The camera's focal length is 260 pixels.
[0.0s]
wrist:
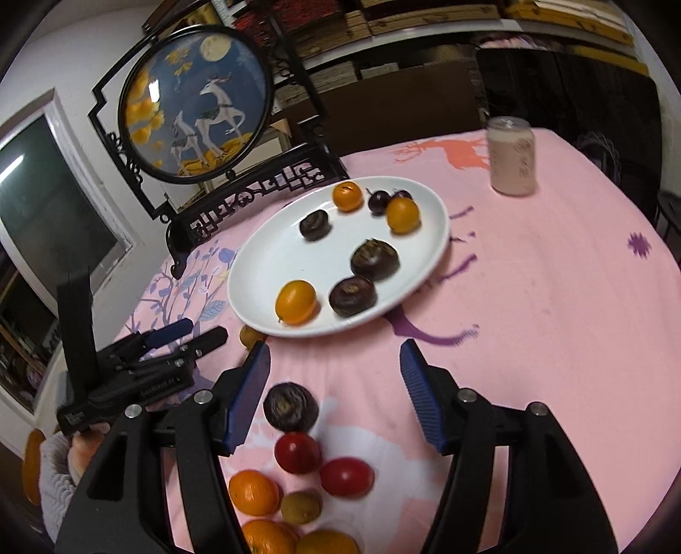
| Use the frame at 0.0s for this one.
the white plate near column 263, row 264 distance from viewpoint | 32.7 cm. |
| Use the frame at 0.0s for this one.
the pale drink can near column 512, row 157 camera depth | 22.4 cm. |
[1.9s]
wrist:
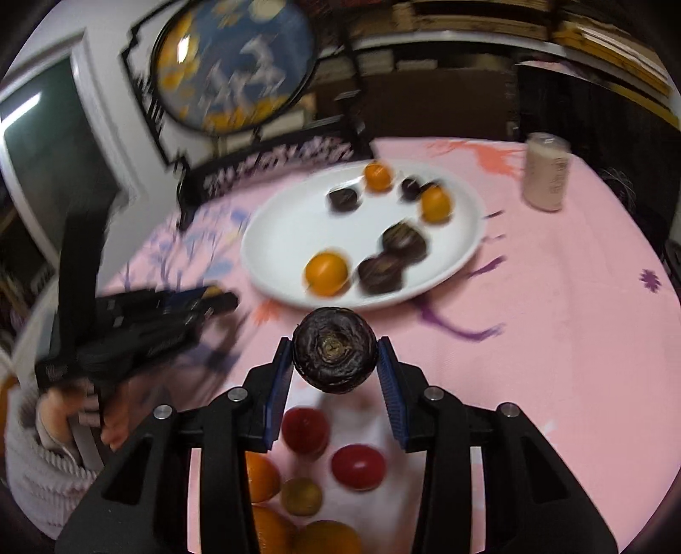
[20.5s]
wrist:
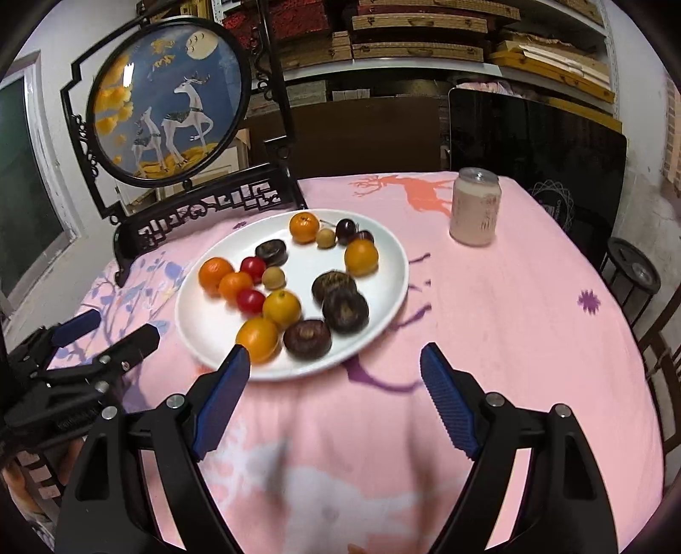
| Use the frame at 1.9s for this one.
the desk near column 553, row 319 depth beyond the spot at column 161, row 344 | 3.1 cm. |
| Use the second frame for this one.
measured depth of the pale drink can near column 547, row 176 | 21.3 cm. |
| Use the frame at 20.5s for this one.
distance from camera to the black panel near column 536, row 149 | 71.2 cm. |
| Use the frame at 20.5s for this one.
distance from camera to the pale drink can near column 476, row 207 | 27.1 cm. |
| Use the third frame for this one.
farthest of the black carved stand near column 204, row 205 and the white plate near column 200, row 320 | The black carved stand. |
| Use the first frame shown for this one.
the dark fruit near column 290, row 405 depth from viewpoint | 16.9 cm. |
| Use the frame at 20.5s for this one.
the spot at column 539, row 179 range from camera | 78.5 cm. |
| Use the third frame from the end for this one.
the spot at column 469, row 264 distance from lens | 21.7 cm. |
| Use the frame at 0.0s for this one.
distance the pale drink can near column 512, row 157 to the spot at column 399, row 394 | 27.3 cm. |
